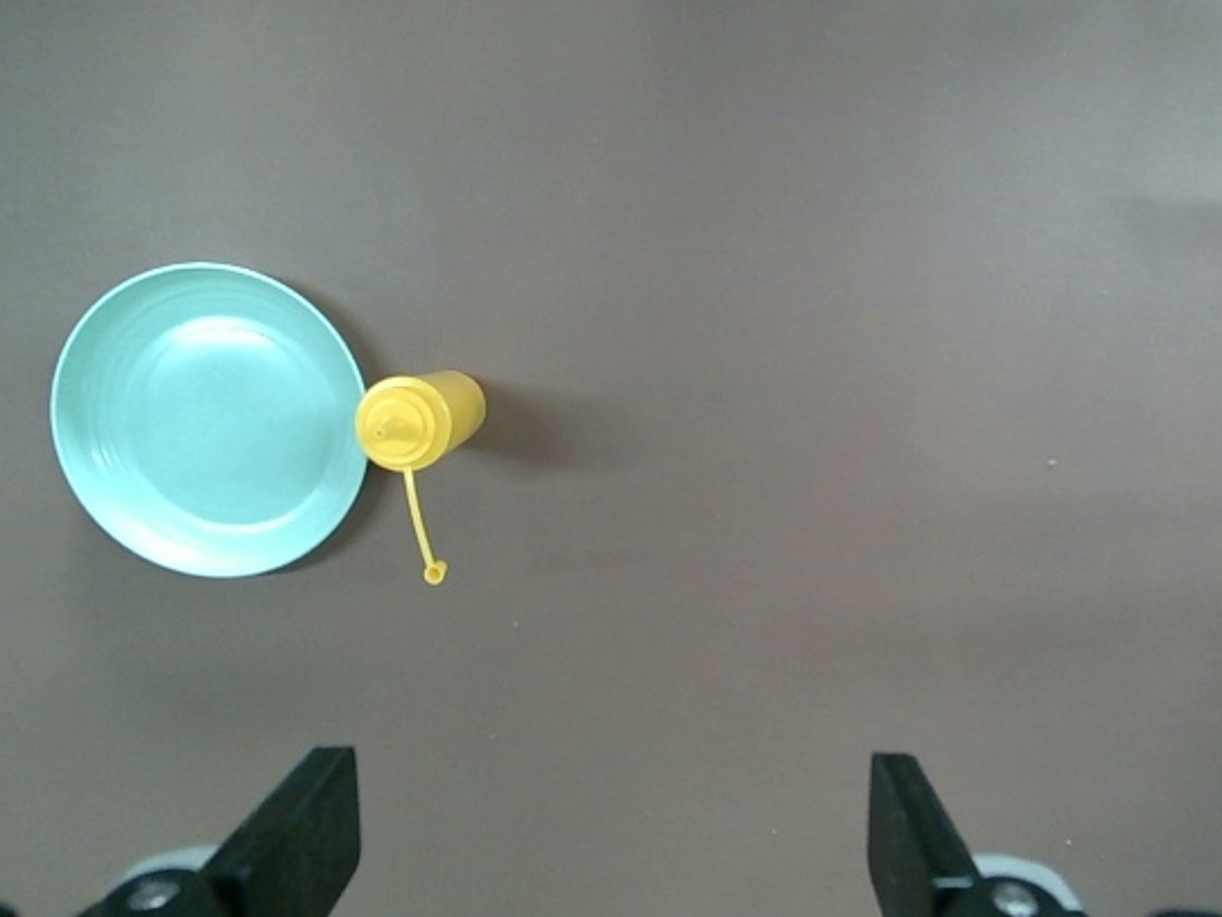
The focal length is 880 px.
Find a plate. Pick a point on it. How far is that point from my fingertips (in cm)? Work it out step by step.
Where the fingertips would meet: pixel (621, 771), depth: about 16.4 cm
Plate: pixel (208, 387), depth: about 56.3 cm
Forward = object depth - fingertip depth = 56.3 - 16.4 = 39.9 cm
Right of the fingertips: about -29.4 cm
Down from the fingertips: about -10.2 cm
Total distance = sqrt(forward^2 + right^2 + down^2) = sqrt(39.9^2 + (-29.4)^2 + (-10.2)^2) = 50.6 cm
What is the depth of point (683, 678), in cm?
60.5
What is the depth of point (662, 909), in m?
0.630
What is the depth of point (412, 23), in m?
0.542
